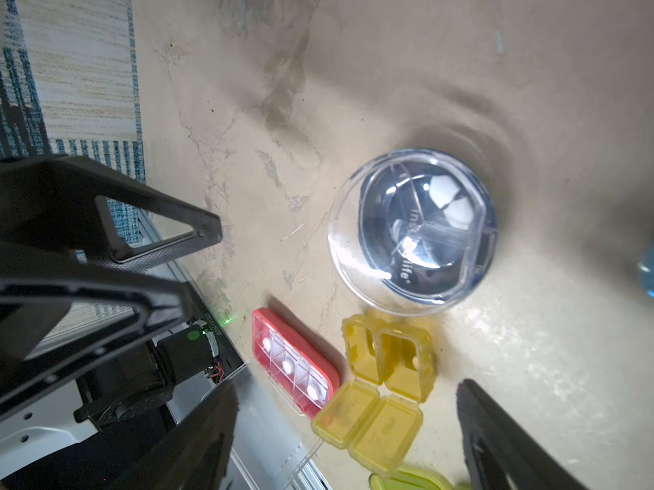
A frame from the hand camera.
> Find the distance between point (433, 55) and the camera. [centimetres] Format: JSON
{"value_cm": 13.0}
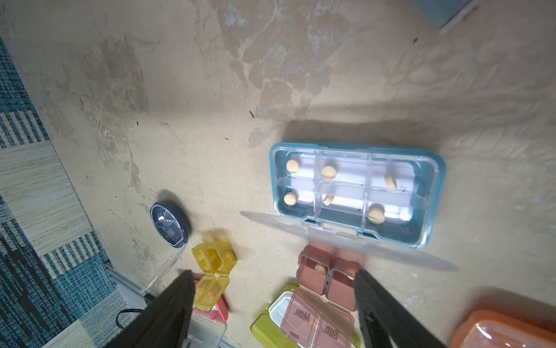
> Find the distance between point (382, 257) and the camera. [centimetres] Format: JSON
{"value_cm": 16.8}
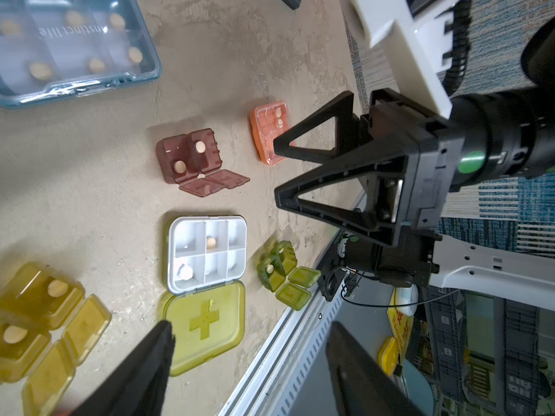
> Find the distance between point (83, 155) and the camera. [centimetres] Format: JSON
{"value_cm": 15.6}
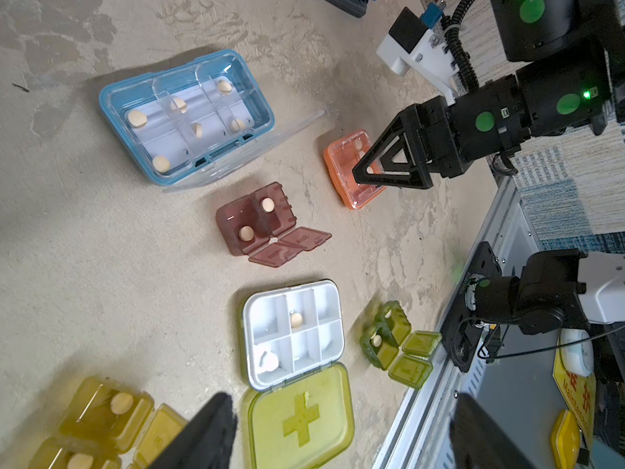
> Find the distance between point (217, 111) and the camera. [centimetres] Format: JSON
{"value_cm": 25.6}
